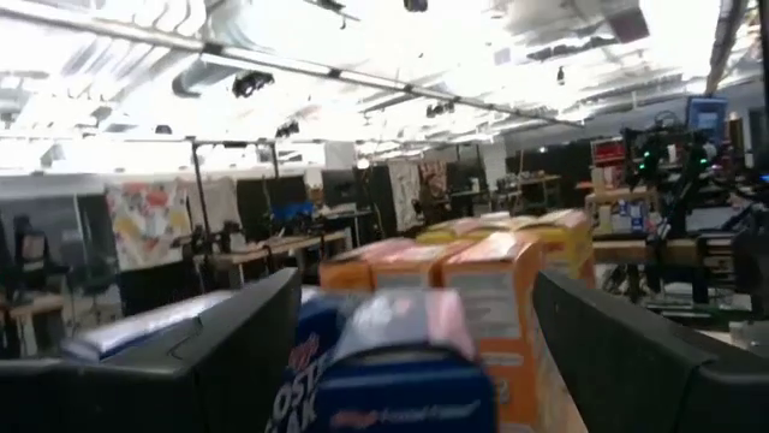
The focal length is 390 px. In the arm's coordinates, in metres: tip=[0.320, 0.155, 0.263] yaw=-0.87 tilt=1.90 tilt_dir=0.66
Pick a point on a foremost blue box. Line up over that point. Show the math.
Foremost blue box: at (404, 384)
Going straight down, the gripper lands at: (427, 324)
Offset right in the image ~ -0.008 m
Offset up in the image ~ -0.019 m
Image right, in the arm's axes = (cos(yaw), sin(yaw)) = (cos(-0.87), sin(-0.87)) = (0.645, -0.764)
Image up, in the arm's axes = (-sin(yaw), cos(yaw)) = (0.764, 0.645)
Move = offset right * image right + offset up * image up = -0.008 * (0.645, -0.764) + (-0.019) * (0.764, 0.645) = (-0.020, -0.006) m
New position = tip + move = (0.320, 0.155) + (-0.020, -0.006) = (0.300, 0.149) m
Distance to move = sqrt((-0.020)**2 + (-0.006)**2) = 0.021 m
Lined up before moving (within 0.02 m)? 0.021 >= 0.02, so no
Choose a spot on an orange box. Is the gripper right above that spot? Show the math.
Orange box: at (345, 270)
Going straight down, the gripper lands at: (427, 324)
Offset right in the image ~ -0.040 m
Offset up in the image ~ 0.145 m
Image right, in the arm's axes = (cos(yaw), sin(yaw)) = (cos(-0.87), sin(-0.87)) = (0.645, -0.764)
Image up, in the arm's axes = (-sin(yaw), cos(yaw)) = (0.764, 0.645)
Move = offset right * image right + offset up * image up = -0.040 * (0.645, -0.764) + 0.145 * (0.764, 0.645) = (0.085, 0.124) m
New position = tip + move = (0.320, 0.155) + (0.085, 0.124) = (0.405, 0.279) m
Distance to move = sqrt(0.085**2 + 0.124**2) = 0.150 m
Lined up (within 0.02 m)? 0.150 >= 0.02, so no
